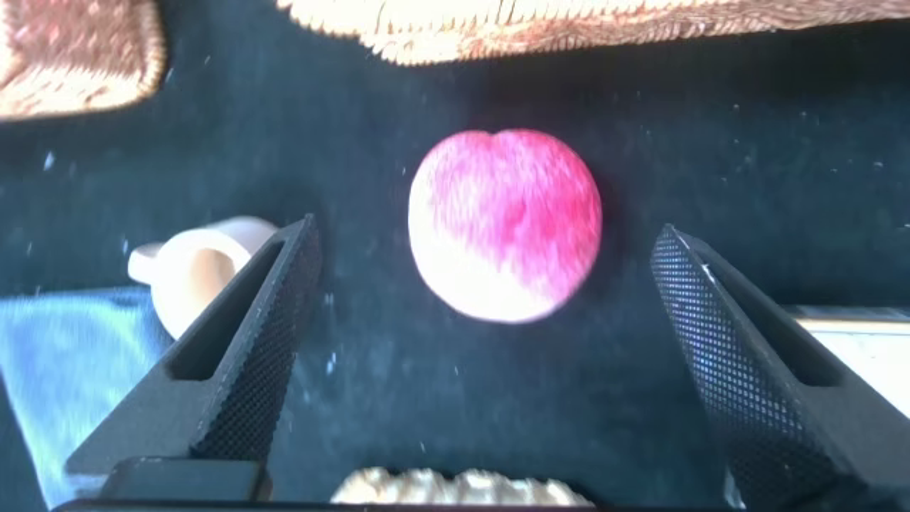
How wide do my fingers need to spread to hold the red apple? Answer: 5.9 cm.
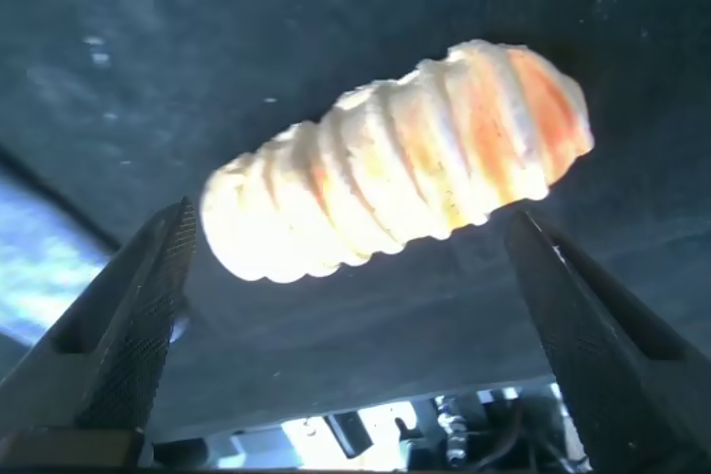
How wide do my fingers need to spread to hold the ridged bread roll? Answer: 5.6 cm.
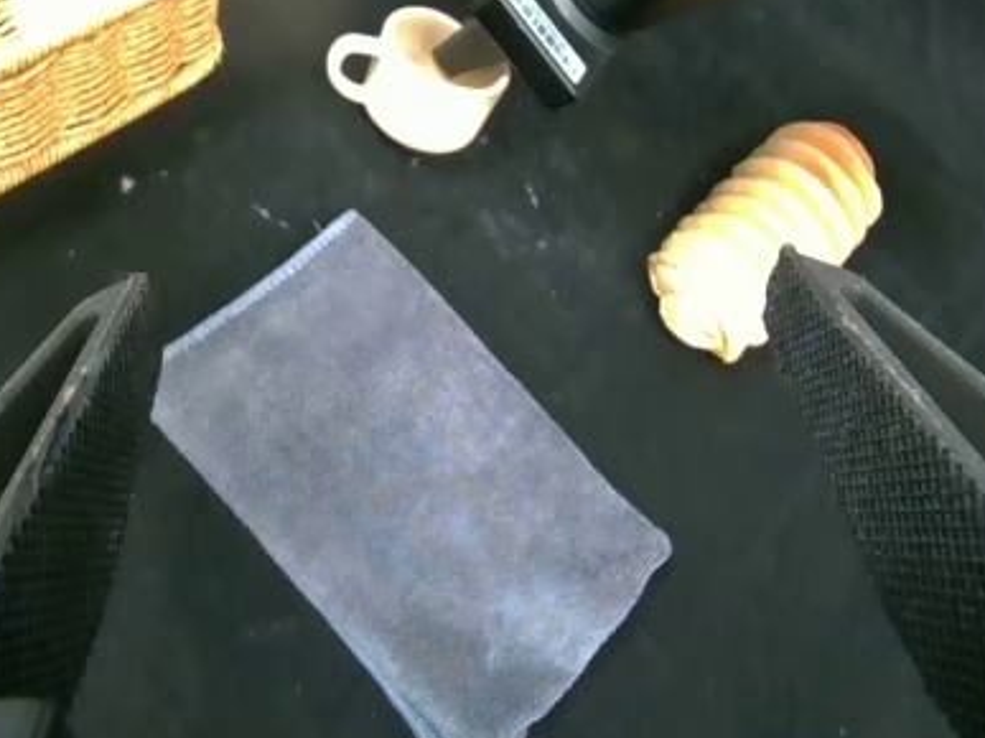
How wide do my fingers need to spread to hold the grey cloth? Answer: 11.1 cm.
